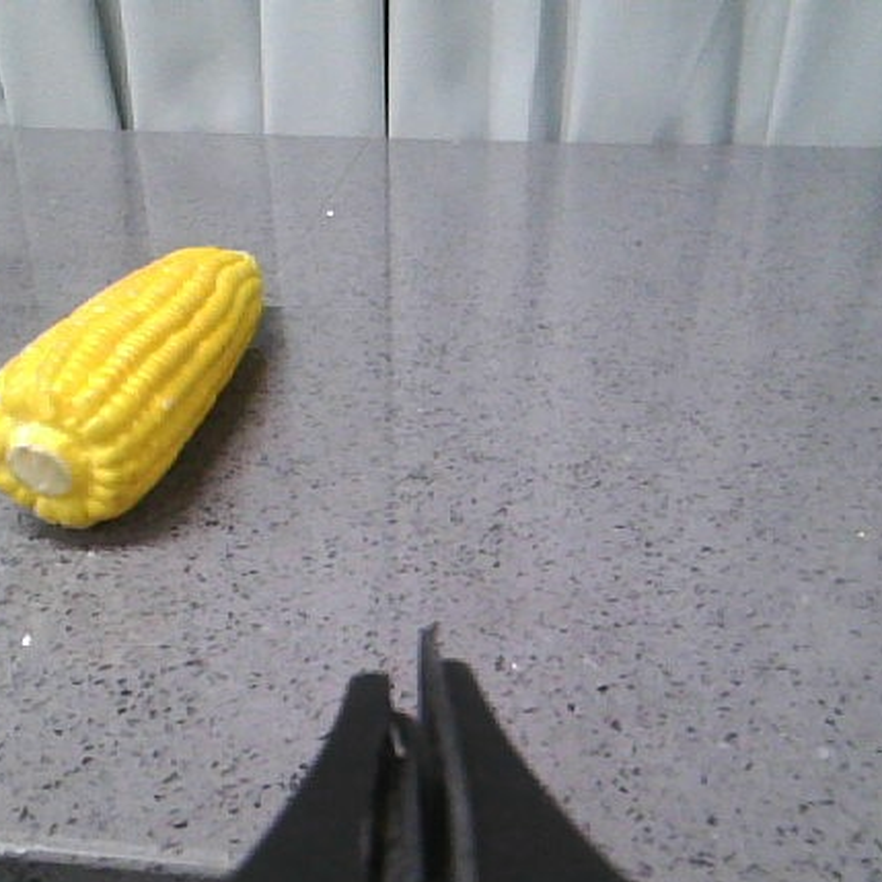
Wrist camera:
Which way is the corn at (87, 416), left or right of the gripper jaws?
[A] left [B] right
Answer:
[A] left
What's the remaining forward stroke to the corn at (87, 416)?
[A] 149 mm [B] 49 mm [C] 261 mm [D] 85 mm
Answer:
[A] 149 mm
